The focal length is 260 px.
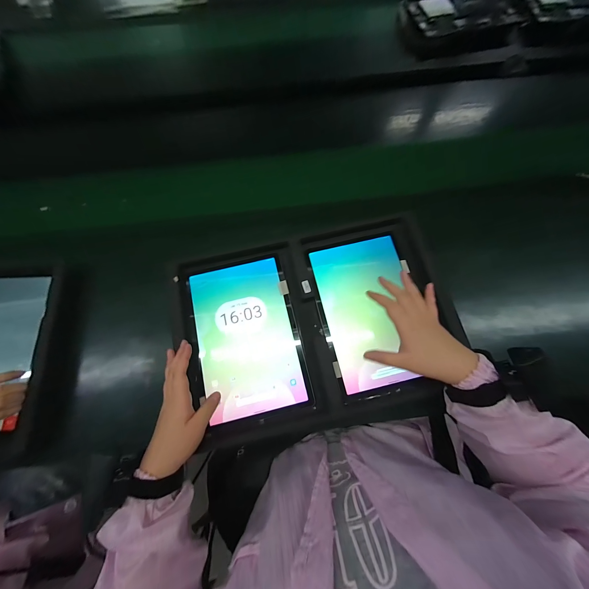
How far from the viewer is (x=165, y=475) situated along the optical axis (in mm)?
300

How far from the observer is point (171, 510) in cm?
29.4

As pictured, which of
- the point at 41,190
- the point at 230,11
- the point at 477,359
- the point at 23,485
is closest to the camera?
the point at 477,359

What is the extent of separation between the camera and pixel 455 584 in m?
0.18

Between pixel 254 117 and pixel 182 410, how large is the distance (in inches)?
48.68

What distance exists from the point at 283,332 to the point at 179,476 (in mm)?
229

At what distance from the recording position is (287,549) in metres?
0.24

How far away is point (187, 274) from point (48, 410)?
28.6cm

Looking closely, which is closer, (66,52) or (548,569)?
(548,569)

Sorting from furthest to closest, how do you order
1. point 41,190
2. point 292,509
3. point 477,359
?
point 41,190 → point 477,359 → point 292,509

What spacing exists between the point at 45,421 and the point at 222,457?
26.9 cm

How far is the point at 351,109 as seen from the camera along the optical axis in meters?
1.10

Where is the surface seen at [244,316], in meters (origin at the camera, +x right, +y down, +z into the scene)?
(-0.081, 0.036, 0.419)

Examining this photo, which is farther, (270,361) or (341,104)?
(341,104)

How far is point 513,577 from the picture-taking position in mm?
180

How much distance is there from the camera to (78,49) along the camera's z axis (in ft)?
2.55

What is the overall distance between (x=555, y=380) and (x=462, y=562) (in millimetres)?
1475

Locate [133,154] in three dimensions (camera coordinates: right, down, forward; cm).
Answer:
(-63.2, -54.9, 101.2)

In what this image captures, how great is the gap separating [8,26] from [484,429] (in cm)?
177.9

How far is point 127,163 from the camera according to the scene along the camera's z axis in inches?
39.50

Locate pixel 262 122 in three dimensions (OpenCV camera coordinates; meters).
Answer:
(-0.146, -0.772, 1.155)

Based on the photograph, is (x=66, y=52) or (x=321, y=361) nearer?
(x=321, y=361)

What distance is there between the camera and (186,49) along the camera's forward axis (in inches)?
36.68
